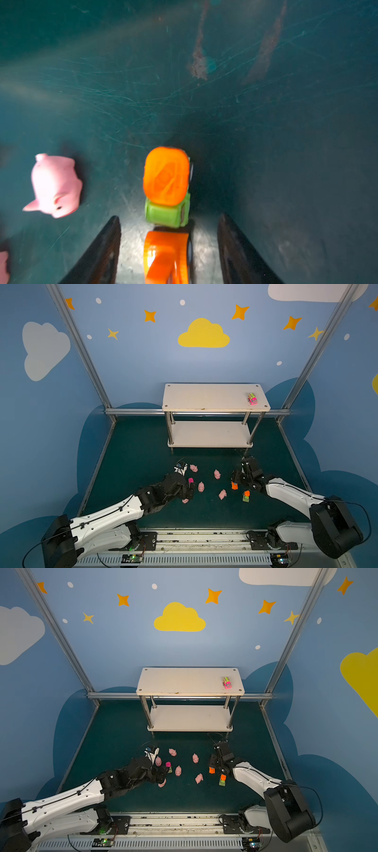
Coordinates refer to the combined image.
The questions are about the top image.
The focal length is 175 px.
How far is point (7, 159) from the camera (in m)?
0.18
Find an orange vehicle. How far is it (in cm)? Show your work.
Location: (166, 262)
Opposite edges: (143, 262), (187, 261)
Size in the image = √((187 - 143)² + (262 - 261)²) = 44 px
Actual size ≈ 2.6 cm
Distance = focal length × actual size / size in the image = 175 × 2.6 / 44 = 10.3 cm
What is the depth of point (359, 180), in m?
0.10
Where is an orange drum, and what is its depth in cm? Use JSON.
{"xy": [166, 186], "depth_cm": 9.7}
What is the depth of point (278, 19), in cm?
11.7
